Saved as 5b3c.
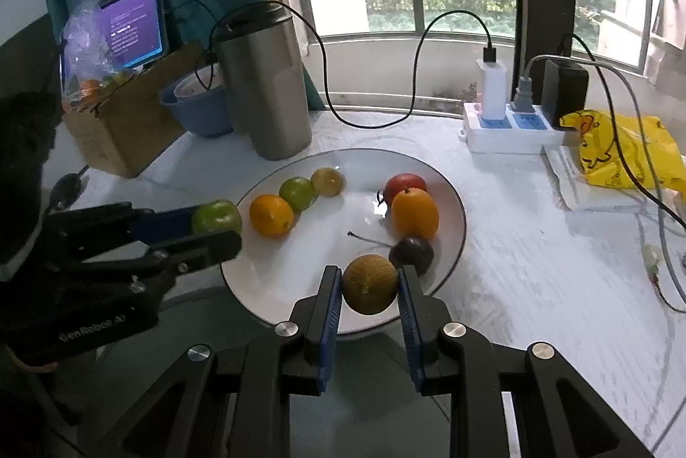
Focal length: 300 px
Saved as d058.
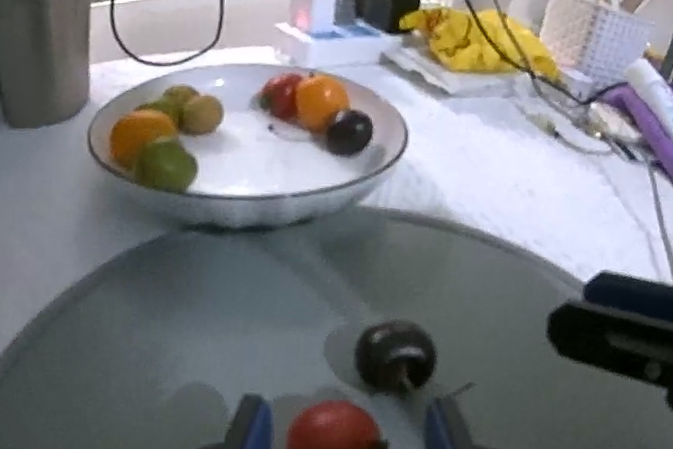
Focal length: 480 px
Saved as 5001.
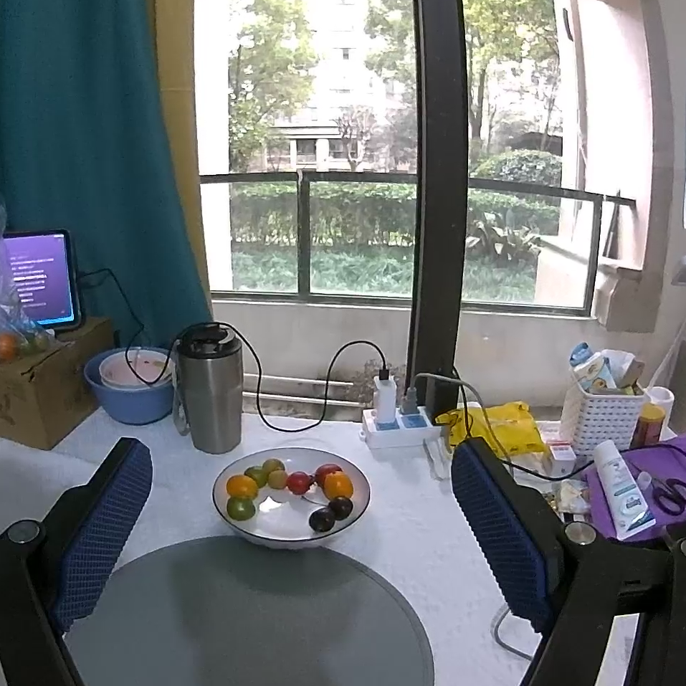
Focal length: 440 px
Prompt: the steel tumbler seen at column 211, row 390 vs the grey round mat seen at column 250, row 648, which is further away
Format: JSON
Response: {"answer": "steel tumbler"}

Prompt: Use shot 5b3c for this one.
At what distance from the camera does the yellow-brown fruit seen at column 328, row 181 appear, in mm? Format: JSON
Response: {"answer_mm": 247}

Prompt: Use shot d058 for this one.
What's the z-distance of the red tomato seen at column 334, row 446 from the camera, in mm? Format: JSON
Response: {"answer_mm": 127}

